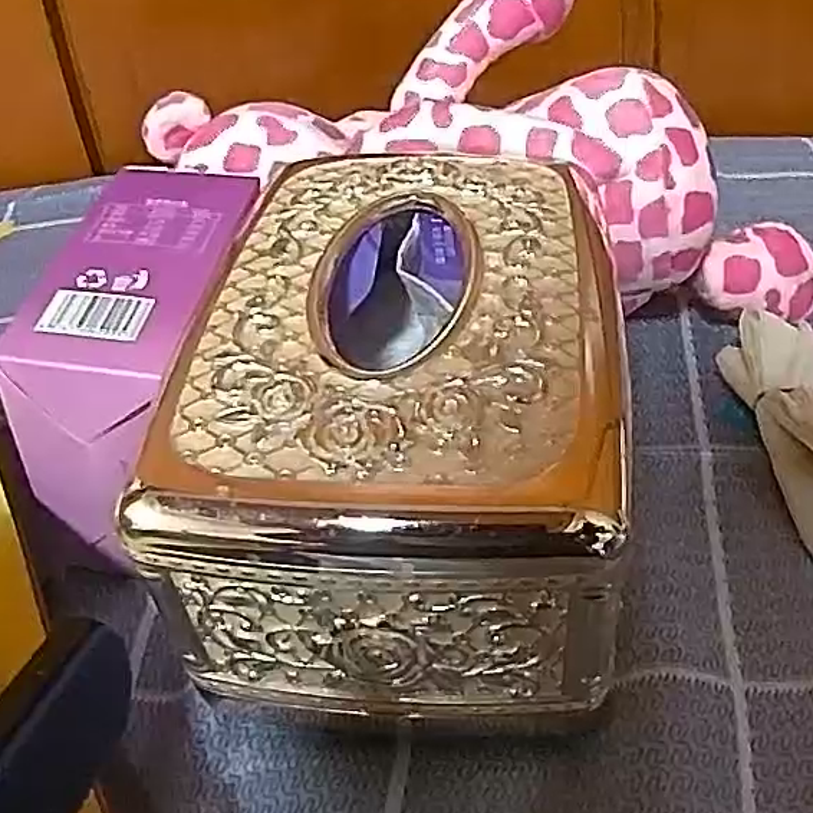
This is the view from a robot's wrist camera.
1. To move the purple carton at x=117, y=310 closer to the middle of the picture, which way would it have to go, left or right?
right
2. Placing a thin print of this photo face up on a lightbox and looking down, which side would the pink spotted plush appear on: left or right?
right
